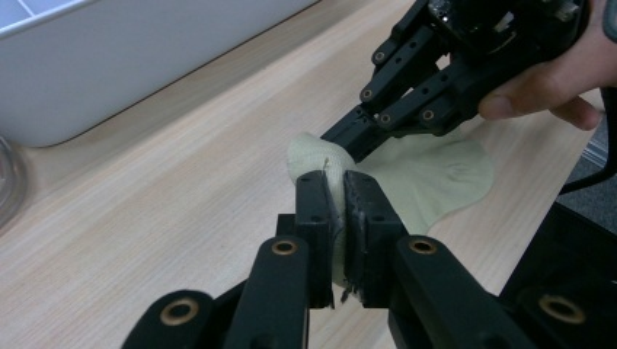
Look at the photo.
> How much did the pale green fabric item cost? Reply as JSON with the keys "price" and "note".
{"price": null, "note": "The price can't be told from the photo."}
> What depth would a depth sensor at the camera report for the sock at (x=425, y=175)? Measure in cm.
20.9 centimetres
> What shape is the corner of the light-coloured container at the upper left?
The container's corner is rounded.
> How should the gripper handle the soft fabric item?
Pinch it gently, without snagging the fabric.
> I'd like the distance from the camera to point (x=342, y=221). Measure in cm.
8.9 centimetres
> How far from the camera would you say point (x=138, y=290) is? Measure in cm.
16.2 centimetres
